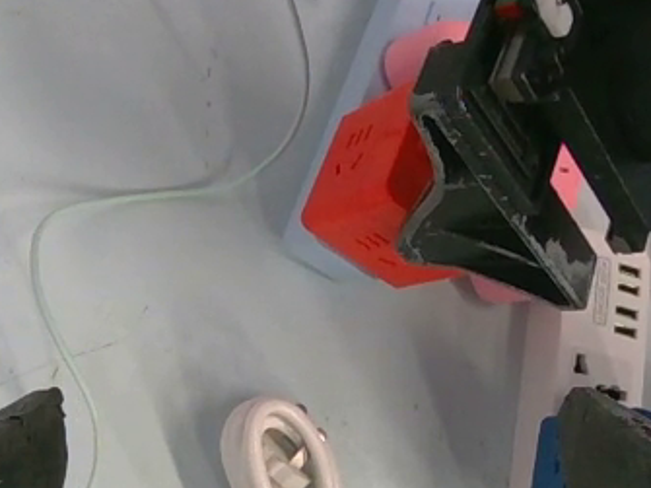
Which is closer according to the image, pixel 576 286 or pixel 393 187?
pixel 576 286

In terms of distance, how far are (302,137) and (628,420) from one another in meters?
0.306

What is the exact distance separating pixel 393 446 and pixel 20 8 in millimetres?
261

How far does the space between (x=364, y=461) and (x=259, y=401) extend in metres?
0.076

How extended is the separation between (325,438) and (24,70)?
0.211 meters

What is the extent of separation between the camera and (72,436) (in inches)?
13.28

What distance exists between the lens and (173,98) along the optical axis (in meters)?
0.394

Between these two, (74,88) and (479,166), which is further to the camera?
(74,88)

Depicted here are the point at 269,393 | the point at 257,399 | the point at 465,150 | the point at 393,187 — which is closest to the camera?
the point at 465,150

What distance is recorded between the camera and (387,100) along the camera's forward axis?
35.1cm

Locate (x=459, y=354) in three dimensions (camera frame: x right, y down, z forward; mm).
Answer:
(65, 54, 405)

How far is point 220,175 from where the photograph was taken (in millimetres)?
391

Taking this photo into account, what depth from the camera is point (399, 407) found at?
38.7 cm

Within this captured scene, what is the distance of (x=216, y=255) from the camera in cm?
37.9

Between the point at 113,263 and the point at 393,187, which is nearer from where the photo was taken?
the point at 393,187

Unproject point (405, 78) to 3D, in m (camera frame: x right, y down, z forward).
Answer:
(0.036, -0.074, 0.383)

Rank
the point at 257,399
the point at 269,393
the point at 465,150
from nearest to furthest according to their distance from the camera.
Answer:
the point at 465,150, the point at 257,399, the point at 269,393

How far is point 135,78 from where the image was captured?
1.281 feet

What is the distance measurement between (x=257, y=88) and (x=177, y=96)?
39 millimetres

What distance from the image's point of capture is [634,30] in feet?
0.736

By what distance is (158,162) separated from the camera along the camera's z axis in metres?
0.383

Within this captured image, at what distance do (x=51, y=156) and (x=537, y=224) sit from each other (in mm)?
219

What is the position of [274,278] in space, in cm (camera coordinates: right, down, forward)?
(-2.3, 1.6, 38.5)
